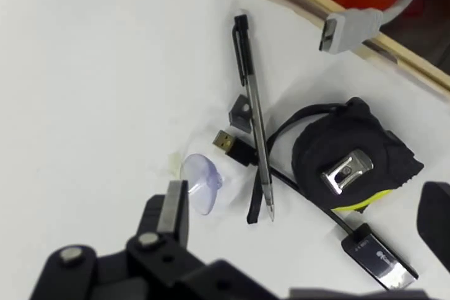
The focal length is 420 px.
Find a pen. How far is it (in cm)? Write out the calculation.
Pixel: (242, 25)
Edge pixels: (238, 15), (267, 207)
Span in pixels = sqrt((267 - 238)**2 + (207 - 15)**2) = 194 px
Real span ~ 13.8 cm
Depth = focal length * real span / span in pixels = 420 * 13.8 / 194 = 29.9 cm
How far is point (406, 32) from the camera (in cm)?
27.4
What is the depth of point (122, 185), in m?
0.325
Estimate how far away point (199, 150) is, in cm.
31.6
